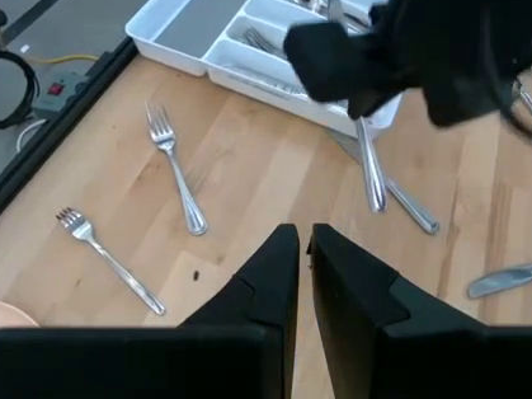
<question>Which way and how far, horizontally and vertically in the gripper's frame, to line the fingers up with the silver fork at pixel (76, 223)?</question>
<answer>9.0 inches to the left and 6.1 inches down</answer>
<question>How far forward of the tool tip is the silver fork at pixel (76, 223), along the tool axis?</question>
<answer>around 12.6 inches</answer>
